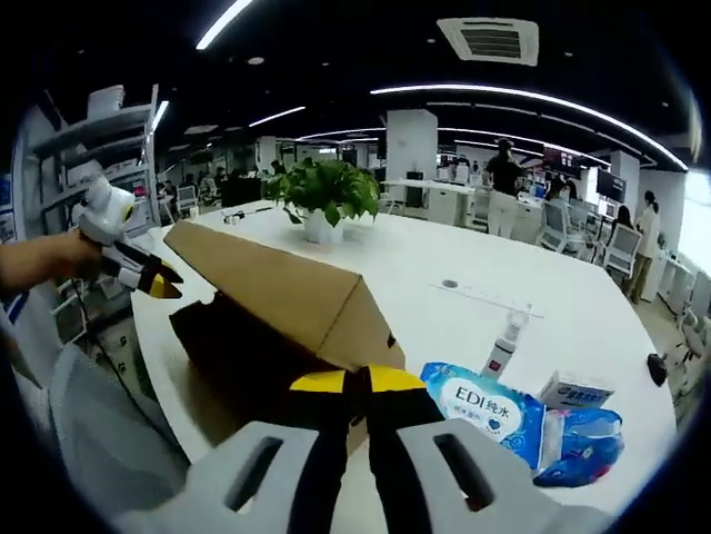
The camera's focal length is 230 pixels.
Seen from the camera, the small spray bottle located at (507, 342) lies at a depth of 0.224 meters.
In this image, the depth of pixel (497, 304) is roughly 0.450 meters.
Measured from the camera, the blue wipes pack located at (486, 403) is 0.200 meters away.
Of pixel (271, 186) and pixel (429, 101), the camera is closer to pixel (271, 186).
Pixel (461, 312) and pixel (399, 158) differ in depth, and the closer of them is pixel (461, 312).
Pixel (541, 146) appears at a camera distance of 4.037 meters.
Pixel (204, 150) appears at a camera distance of 4.706 meters.
